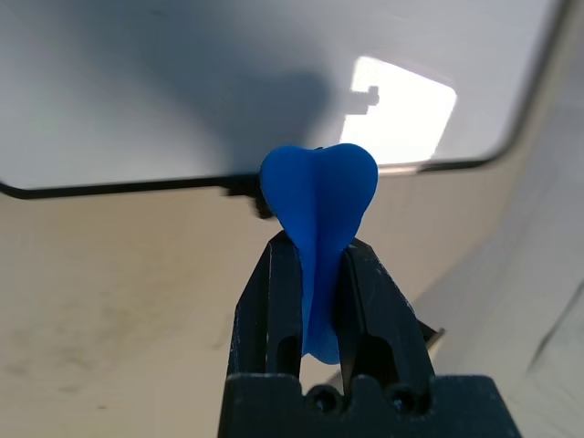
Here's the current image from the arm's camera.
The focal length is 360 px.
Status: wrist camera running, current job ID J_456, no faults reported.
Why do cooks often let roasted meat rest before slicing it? Resting helps the meat hold on to more of its juices when it is cut.
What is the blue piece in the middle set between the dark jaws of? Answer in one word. Gripper
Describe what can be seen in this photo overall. A dark gripper reaches up from the bottom of the photo, with a smooth blue piece with a two-lobed top between its jaws. Behind it is a pale grey panel with a dark edge, and below that a beige surface with faint brownish marks. The background is blurry, with a paler grey area on the right.
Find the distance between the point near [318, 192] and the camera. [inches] 4.1 in
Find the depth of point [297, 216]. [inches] 4.1 in
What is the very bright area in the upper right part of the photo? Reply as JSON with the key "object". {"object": "a bright white four-sided patch that looks like reflected light"}
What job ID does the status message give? The job ID is J_456.
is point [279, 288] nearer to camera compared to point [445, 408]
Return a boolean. false
